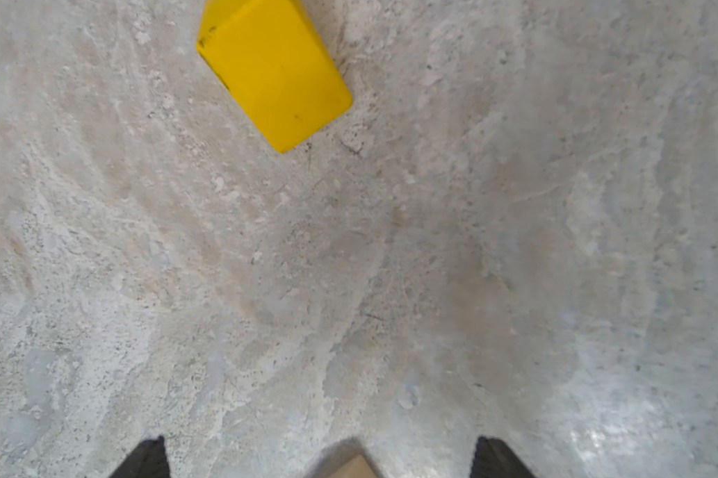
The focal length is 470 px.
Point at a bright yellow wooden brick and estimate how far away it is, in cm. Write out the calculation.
Location: (260, 47)
Edge pixels: (225, 85), (313, 27)
Size in pixels = √((313 − 225)² + (85 − 27)²) = 105 px
Actual size ≈ 3.0 cm
Distance from the camera = focal length × actual size ÷ size in pixels = 470 × 3.0 ÷ 105 = 13.4 cm
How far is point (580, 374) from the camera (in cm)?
12.8
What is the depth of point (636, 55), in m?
0.125
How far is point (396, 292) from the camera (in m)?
0.143
